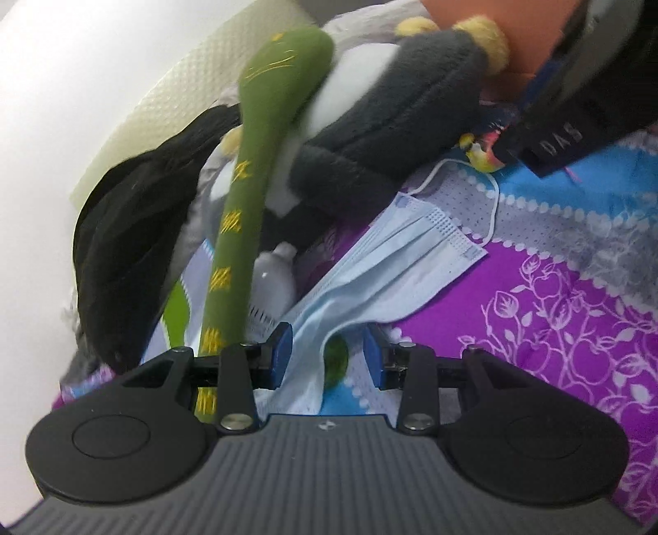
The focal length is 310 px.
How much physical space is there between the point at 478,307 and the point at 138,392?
0.147 metres

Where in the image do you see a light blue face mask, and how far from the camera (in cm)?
[382,280], 17.9 cm

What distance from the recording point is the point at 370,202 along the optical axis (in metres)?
0.224

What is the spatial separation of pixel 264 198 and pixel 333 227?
0.241 feet

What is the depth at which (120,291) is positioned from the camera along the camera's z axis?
371 millimetres

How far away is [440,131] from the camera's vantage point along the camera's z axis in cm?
19.0

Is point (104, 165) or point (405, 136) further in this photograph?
point (104, 165)

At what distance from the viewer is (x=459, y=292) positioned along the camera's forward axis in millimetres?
154

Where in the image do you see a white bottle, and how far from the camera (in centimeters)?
[273, 280], 21.5 centimeters

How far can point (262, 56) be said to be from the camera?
0.231 meters

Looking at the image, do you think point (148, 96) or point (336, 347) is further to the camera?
point (148, 96)

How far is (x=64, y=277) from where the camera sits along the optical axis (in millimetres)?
1339

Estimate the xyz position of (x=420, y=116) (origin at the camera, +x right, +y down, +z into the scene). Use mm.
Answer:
(60, -93, 181)

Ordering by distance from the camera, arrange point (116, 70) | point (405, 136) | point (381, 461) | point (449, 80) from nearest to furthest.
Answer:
1. point (381, 461)
2. point (449, 80)
3. point (405, 136)
4. point (116, 70)

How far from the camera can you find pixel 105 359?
37.8 cm

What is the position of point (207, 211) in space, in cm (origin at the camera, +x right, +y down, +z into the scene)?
(-10.9, -4.2, 26.3)

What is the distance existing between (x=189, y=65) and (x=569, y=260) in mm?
1871

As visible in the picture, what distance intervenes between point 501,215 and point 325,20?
6.514 feet

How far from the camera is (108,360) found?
376 mm
